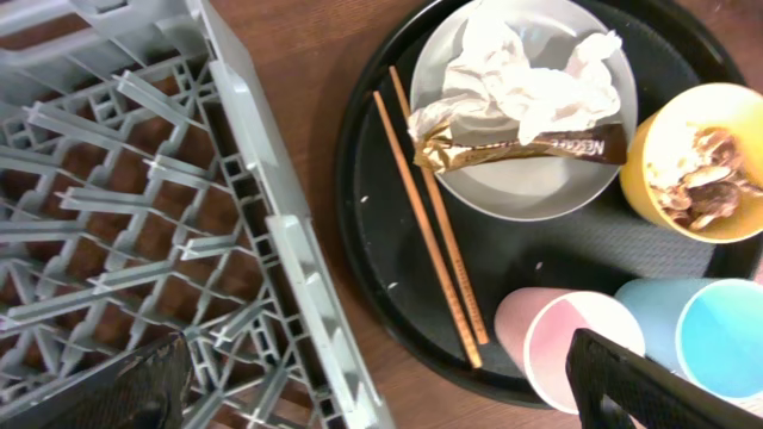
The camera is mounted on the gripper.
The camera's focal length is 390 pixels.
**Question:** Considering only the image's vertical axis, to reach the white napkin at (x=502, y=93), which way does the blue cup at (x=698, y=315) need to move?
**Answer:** up

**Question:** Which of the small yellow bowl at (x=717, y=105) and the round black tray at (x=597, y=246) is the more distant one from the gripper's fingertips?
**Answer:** small yellow bowl

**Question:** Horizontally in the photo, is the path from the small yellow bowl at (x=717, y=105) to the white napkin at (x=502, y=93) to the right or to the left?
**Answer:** left

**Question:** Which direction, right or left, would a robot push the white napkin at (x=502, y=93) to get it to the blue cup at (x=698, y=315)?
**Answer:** right

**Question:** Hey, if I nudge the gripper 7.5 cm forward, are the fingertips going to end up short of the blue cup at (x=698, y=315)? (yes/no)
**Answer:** yes

